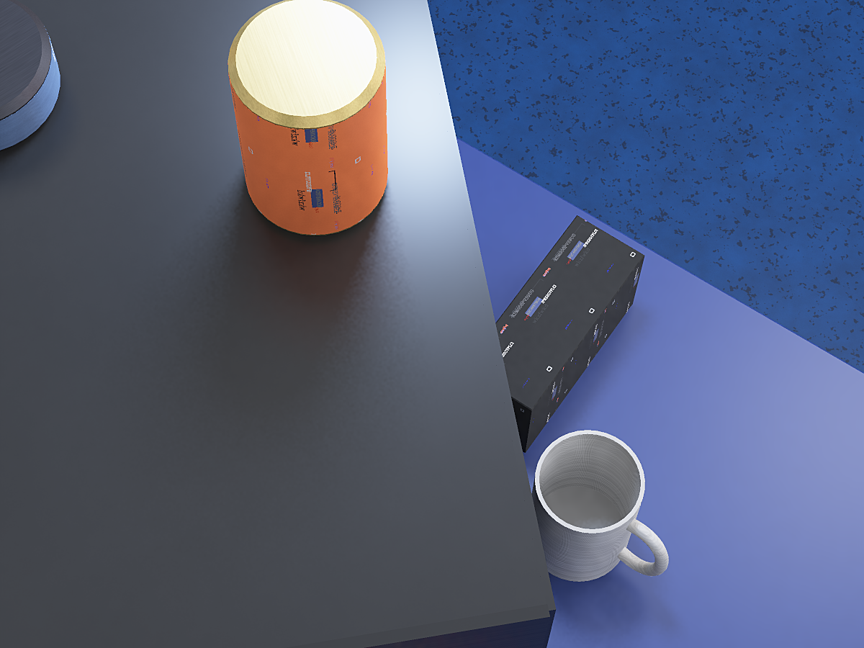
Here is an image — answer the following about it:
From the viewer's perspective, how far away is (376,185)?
2.960ft

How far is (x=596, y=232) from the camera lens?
1.40 meters

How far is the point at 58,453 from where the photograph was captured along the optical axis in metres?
0.86

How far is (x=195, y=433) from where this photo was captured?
868mm

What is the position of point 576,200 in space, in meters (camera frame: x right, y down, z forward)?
(0.187, -0.160, 2.305)

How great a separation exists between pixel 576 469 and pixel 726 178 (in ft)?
3.44

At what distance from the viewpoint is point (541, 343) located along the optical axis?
53.30 inches

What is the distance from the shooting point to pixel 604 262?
1.39m

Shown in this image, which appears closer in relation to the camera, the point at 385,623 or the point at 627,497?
the point at 385,623

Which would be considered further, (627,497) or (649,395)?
(649,395)

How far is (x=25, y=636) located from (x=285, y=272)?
0.22m

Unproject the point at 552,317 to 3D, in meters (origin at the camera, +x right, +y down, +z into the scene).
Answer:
(0.092, -0.005, 1.363)

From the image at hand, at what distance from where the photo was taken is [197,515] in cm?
84.9

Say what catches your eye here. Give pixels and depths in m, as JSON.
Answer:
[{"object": "can", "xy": [311, 114], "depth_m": 0.819}]

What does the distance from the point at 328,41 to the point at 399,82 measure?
0.12 m

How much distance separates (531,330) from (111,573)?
58.1cm

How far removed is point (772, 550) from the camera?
1373 mm

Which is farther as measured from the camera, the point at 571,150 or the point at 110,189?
the point at 571,150
